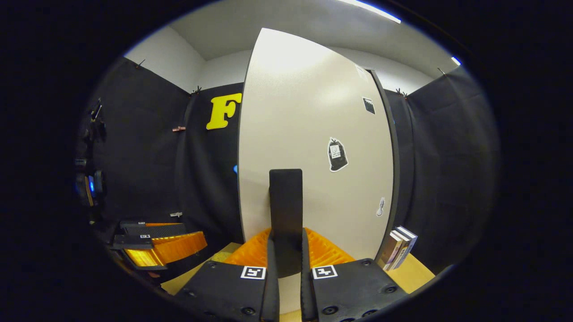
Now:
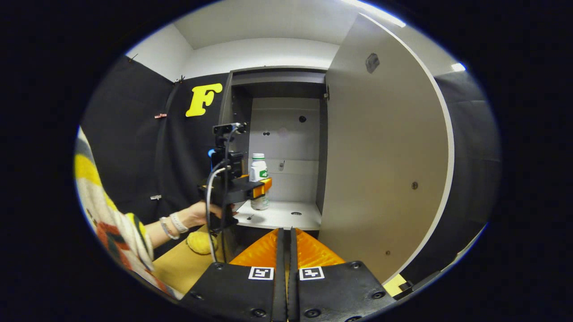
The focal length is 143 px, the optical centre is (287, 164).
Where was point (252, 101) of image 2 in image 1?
hidden
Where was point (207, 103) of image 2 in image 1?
[229, 114]
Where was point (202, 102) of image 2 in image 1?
[223, 113]
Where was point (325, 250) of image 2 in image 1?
on the gripper
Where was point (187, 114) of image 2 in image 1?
[208, 127]
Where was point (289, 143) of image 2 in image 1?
hidden
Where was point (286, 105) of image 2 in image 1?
hidden
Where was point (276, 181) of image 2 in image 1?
hidden
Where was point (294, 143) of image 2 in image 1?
hidden
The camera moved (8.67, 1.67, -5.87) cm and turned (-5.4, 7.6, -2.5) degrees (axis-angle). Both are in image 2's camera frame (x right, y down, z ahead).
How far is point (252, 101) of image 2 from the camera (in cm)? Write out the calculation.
Match in image 1: hidden, so can't triangulate
Estimated depth ≈ 67.5 cm
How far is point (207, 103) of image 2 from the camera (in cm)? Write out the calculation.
Match in image 1: (229, 114)
Lens distortion: too large to triangulate
Estimated depth ≈ 80.0 cm
